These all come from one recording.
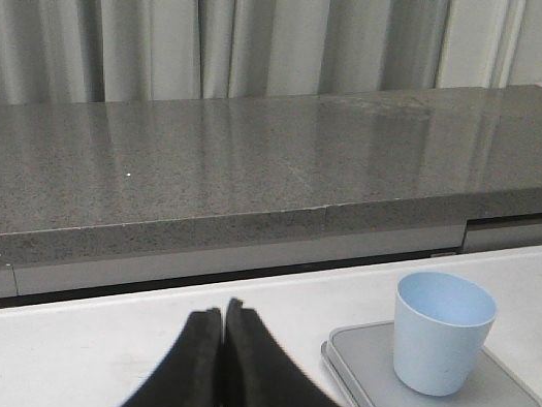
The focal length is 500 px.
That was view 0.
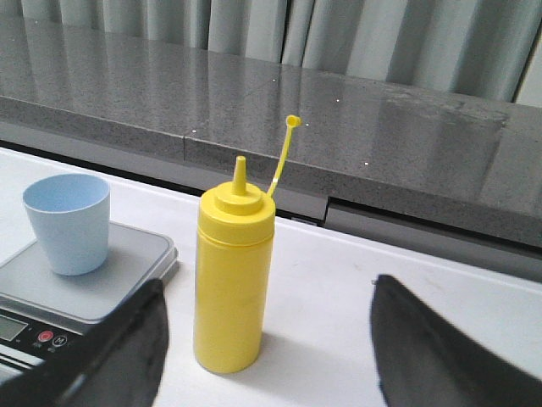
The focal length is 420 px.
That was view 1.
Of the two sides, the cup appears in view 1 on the left.
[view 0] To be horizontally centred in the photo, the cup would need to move left.
